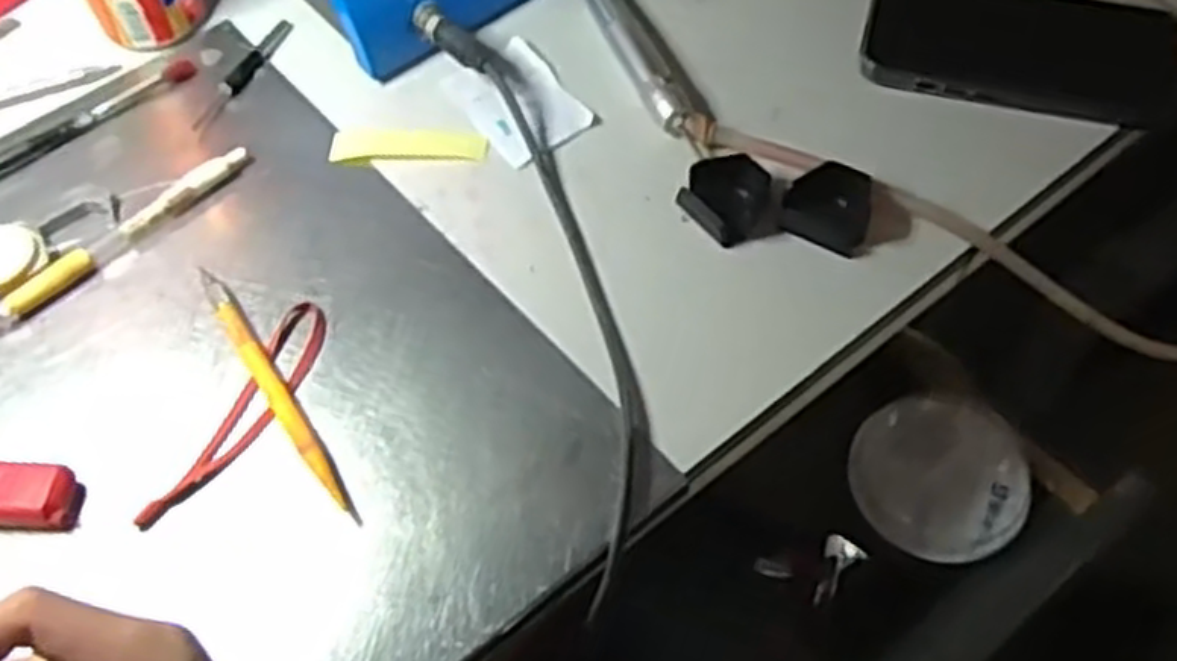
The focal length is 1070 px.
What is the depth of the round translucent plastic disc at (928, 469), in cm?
51.6
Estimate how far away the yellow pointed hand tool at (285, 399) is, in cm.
43.3
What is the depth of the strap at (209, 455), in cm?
43.0
